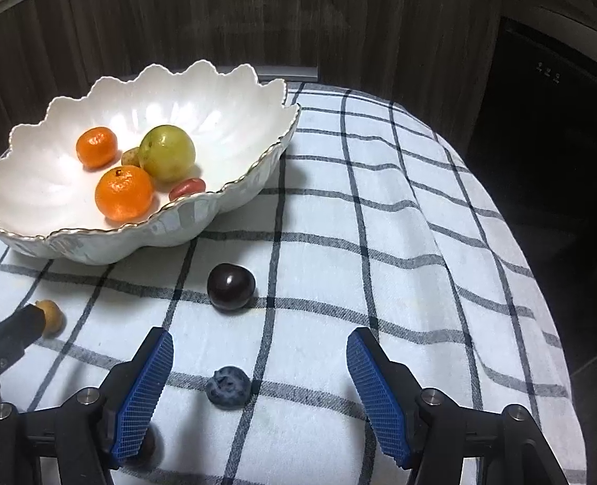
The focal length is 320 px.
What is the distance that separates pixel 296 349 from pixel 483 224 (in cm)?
18.1

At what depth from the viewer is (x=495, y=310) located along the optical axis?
0.177 meters

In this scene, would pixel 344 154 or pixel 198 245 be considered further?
pixel 344 154

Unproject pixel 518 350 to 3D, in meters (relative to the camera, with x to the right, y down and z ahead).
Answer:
(0.137, 0.064, 0.155)

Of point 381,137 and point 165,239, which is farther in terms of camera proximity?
point 381,137

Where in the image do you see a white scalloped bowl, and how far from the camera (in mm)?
(108, 245), 151 mm

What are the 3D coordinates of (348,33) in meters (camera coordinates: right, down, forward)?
(0.120, -0.446, 0.581)

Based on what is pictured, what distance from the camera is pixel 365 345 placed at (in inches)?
4.17

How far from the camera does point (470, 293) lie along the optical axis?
188 millimetres

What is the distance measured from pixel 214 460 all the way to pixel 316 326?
0.091m

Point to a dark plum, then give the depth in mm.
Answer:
[230,287], 175 mm

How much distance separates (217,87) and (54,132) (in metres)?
0.188

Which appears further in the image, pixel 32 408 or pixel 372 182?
pixel 372 182

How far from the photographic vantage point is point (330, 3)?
0.533 m

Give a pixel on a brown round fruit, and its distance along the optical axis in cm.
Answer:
(51, 313), 15.4 cm

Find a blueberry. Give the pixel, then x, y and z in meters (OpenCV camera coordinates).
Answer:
[227,387], at (-0.032, 0.069, 0.139)

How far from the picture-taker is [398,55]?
60.9cm

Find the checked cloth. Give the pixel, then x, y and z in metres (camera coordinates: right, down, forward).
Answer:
(387, 208), at (0.070, -0.027, 0.246)

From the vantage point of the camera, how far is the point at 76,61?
58.5 cm

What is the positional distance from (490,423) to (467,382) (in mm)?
73

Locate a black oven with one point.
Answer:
(570,145)

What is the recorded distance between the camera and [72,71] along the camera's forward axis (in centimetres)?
60.1

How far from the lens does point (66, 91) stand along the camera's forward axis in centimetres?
64.3
